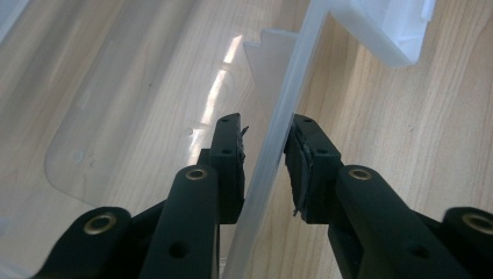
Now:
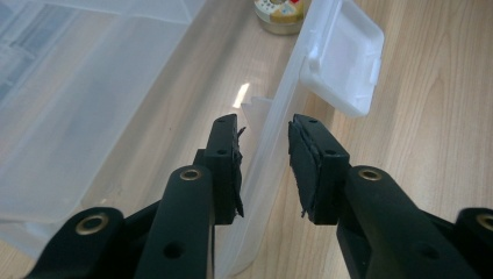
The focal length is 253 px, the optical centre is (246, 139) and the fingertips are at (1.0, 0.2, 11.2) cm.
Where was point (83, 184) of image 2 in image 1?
[46, 153]
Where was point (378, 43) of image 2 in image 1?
out of view
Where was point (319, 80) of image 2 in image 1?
[359, 10]
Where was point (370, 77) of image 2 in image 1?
[423, 8]
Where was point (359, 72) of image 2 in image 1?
[405, 1]
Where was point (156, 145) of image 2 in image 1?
[132, 105]
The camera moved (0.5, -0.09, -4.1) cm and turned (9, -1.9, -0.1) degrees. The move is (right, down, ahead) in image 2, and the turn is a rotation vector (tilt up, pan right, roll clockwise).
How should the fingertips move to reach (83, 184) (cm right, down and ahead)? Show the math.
In image 1: (46, 153)
Lens distortion: small
Without the rotation = (46, 153) rotated by (-9, 1.9, 0.1) degrees = (55, 192)
Parallax in x = 55 - 83 = -28 px
Pixels from centre = 55 - 246 = -191 px
Depth = (focal length * move right - pixels from centre * move ahead) / parallax = (253 * 0.5 - (-191) * (-4.1)) / (-28) = (126.5 - 783.1) / (-28) = -656.6 / (-28) = 23.4 cm
Right of the camera ≈ -15.2 cm
Down from the camera ≈ 4.2 cm
From the fingertips = (right, down, depth) - fingertips = (-15.2, 4.2, 23.4) - (1.0, 0.2, 11.2) = (-16.2, 4.0, 12.2) cm
Between the fingers? no
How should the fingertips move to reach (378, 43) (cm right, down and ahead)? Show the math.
In image 1: out of view, so can't triangulate
Depth ≈ 16.9 cm
Right of the camera = (x - centre x) * depth / focal length = (378 - 246) * 16.9 / 253 = 8.8 cm
Down from the camera = (y - centre y) * depth / focal length = (43 - 139) * 16.9 / 253 = -6.4 cm
From the fingertips = (right, down, depth) - fingertips = (8.8, -6.4, 16.9) - (1.0, 0.2, 11.2) = (7.8, -6.6, 5.7) cm
Between the fingers? no
